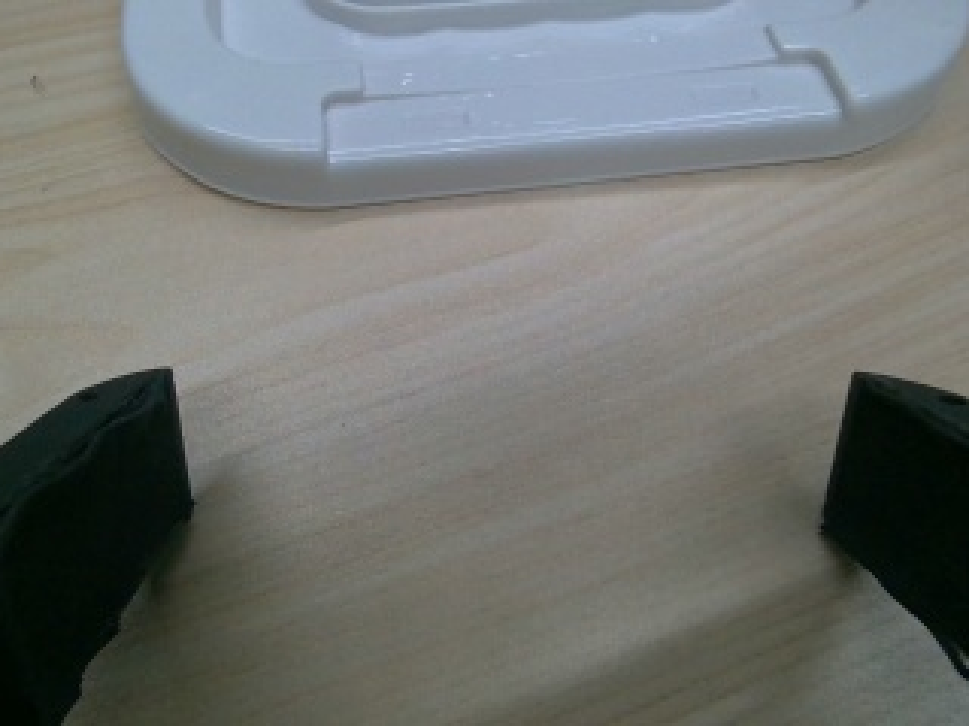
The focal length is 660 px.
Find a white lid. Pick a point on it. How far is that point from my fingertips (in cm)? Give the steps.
Where the fingertips would meet: at (507, 400), depth ≈ 11.2 cm
White lid: at (325, 101), depth ≈ 11.6 cm
Ahead = object depth − fingertip depth = 11.6 − 11.2 = 0.4 cm
Right of the fingertips ≈ -3.2 cm
Down from the fingertips ≈ -5.3 cm
Total distance = √(ahead² + right² + down²) = √(0.4² + (-3.2)² + (-5.3)²) = 6.2 cm
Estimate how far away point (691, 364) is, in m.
0.107
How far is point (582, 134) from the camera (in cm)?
11.5
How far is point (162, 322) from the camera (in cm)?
11.1
